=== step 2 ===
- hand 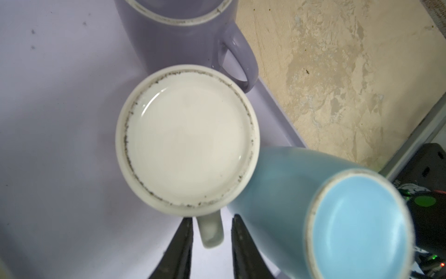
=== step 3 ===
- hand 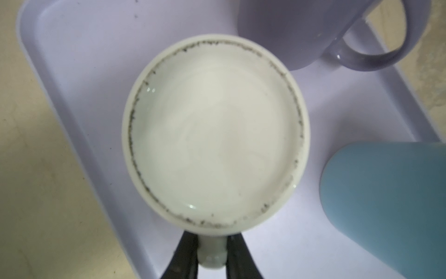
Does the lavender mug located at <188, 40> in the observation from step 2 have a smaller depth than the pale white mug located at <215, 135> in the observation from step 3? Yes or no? No.
